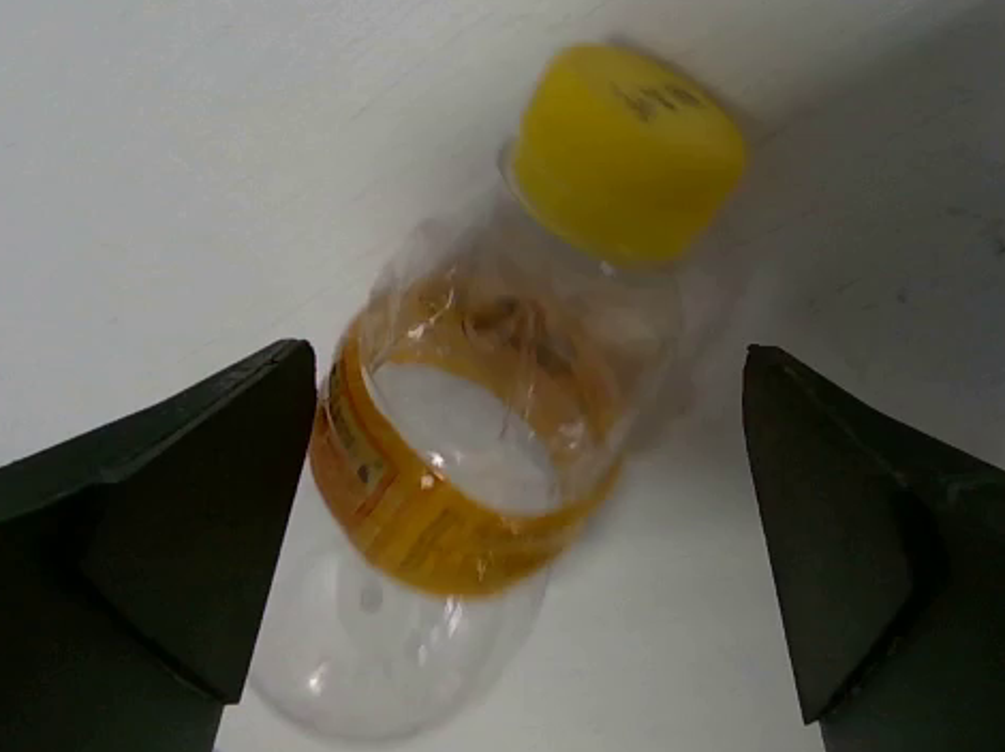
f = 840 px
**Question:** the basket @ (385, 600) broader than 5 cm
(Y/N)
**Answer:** I don't see the basket anywhere in the frame.

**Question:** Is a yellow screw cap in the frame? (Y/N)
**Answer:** Y

